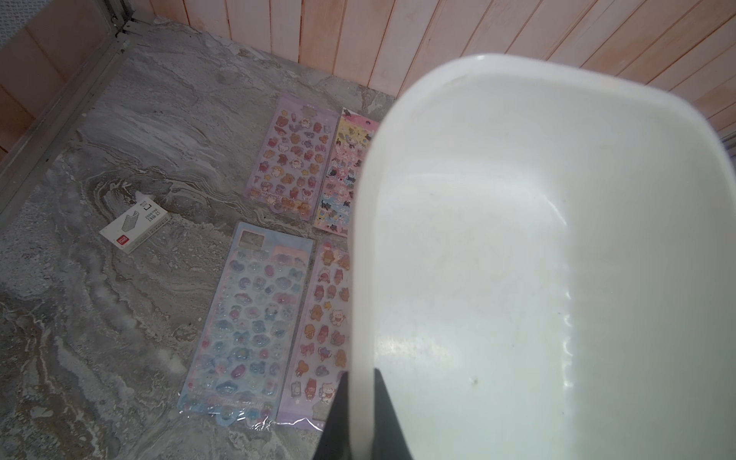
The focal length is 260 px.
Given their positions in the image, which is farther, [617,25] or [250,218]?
[617,25]

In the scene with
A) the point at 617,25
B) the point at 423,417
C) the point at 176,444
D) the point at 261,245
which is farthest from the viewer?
the point at 617,25

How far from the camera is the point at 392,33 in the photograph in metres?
0.43

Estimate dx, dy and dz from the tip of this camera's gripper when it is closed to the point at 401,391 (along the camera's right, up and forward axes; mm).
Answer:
(19, -19, 27)

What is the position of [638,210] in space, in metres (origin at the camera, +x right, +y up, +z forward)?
(0.122, 0.010, 0.114)

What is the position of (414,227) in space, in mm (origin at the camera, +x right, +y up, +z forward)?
(25, 3, 125)

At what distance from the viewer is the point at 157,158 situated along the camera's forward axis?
0.33 m

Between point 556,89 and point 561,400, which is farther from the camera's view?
point 561,400

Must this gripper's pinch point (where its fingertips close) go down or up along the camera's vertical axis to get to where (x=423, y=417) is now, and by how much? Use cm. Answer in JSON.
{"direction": "down", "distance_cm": 3.2}

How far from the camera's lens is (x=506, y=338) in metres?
0.13

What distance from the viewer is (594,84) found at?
3.26 inches

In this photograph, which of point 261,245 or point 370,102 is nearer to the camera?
point 261,245

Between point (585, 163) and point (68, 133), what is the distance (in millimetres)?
505

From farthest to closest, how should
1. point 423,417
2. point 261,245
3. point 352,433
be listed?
point 261,245, point 423,417, point 352,433

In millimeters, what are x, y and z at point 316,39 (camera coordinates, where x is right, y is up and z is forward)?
(-77, 315, 444)

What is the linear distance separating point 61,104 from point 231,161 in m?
0.21

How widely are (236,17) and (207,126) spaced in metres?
0.20

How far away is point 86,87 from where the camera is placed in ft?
1.12

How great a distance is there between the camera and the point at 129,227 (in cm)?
27.6

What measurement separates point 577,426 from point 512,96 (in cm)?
15.9

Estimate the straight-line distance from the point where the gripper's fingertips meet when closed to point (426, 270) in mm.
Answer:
56

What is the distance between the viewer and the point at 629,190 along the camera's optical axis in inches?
4.44

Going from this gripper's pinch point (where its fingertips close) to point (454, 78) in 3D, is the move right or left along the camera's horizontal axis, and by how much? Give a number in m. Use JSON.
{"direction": "right", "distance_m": 0.025}

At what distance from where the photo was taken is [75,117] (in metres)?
0.32

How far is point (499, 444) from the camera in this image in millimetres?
132

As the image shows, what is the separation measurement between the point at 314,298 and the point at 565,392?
24.2 cm

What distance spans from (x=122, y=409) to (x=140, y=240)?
153mm
